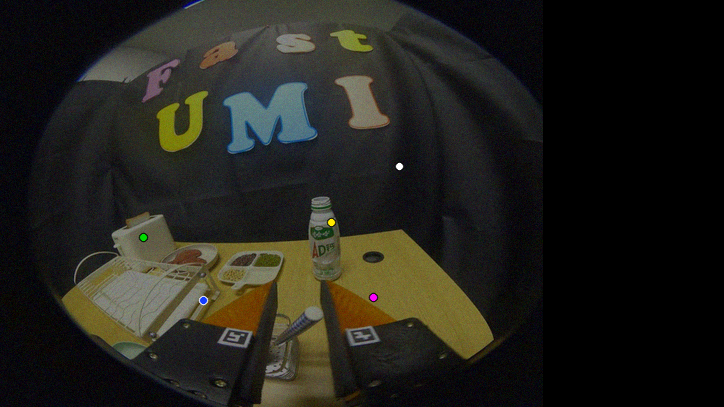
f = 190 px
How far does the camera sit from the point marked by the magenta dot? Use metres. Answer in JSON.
{"value_m": 0.266}

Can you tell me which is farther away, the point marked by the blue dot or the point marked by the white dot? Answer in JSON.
{"value": "point marked by the white dot"}

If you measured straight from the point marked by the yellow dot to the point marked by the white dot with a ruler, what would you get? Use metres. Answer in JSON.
{"value_m": 0.482}

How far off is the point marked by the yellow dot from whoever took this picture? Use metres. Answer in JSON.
{"value_m": 0.325}

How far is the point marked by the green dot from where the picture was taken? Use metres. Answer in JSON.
{"value_m": 0.499}

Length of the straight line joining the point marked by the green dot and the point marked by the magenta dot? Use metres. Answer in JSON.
{"value_m": 0.662}

